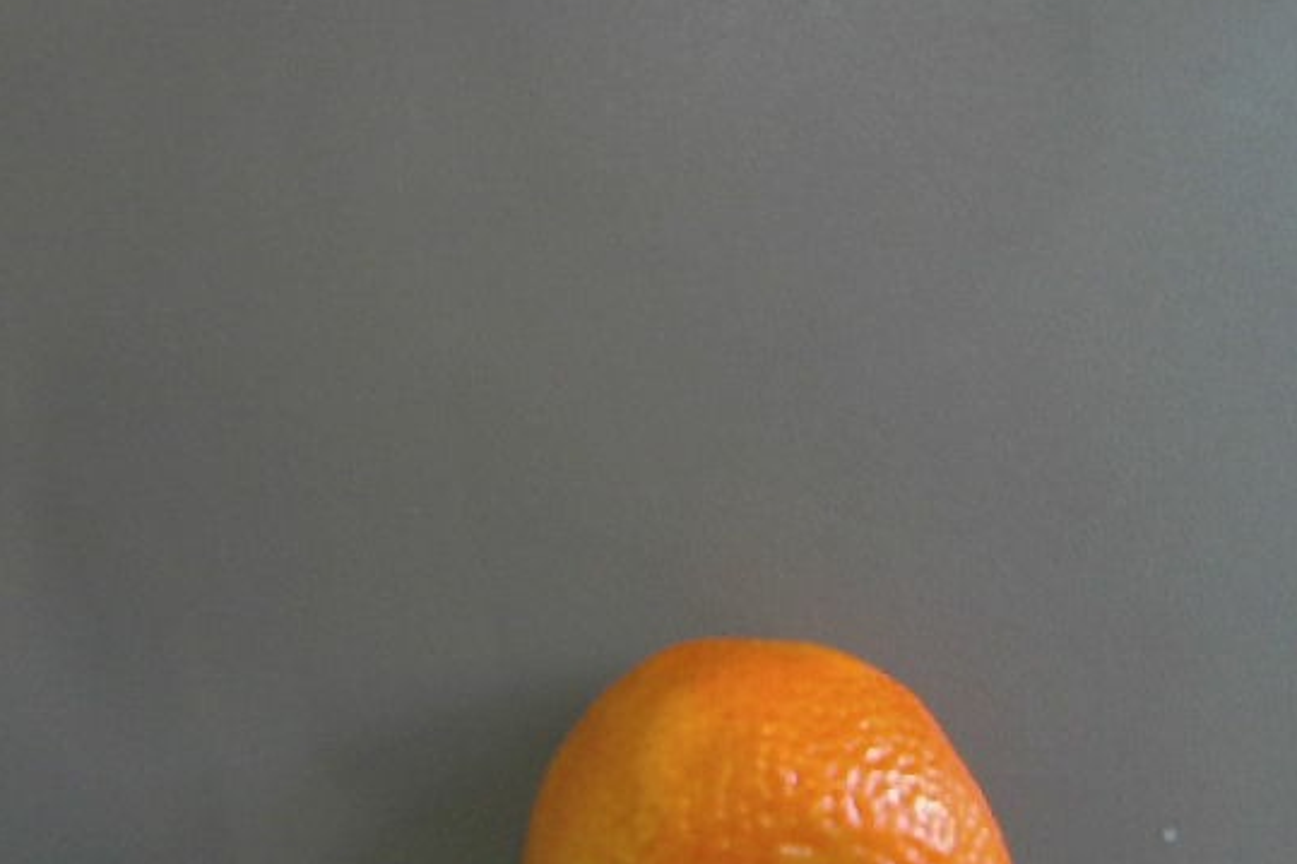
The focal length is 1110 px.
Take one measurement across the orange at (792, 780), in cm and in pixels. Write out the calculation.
True size ≈ 6.2 cm
Opposite edges: (545, 780), (973, 780)
Size in the image = 973 − 545 = 428 px
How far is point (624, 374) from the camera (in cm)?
20.6
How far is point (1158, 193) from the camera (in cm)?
20.8
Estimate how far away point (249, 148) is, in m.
0.214
